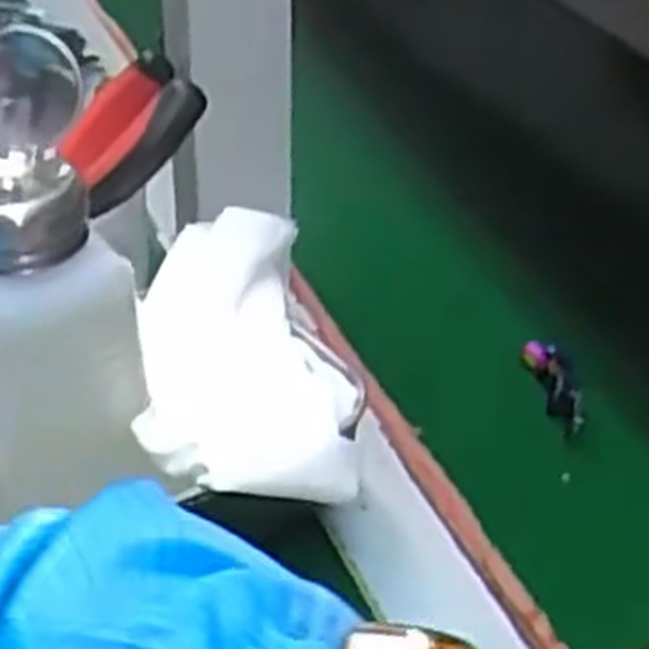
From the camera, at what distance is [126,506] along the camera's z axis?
28.5cm

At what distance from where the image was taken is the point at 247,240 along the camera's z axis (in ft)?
1.37

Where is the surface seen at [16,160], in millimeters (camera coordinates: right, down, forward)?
(-85, -45, 329)

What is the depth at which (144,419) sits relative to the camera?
0.35 m

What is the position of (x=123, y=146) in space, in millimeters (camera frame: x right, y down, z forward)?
(-72, -63, 424)

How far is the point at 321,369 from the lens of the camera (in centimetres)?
38.8

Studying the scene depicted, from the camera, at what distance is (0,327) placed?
0.32m

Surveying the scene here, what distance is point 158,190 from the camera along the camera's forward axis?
0.56 metres

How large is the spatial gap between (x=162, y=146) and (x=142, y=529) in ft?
0.58

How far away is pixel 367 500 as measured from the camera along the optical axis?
0.40 metres

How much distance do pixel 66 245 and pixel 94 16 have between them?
474 millimetres

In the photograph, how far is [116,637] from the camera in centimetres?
23.5

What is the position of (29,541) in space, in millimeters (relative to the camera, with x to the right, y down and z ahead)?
(-68, 50, 269)

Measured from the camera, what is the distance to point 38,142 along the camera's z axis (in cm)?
34.0
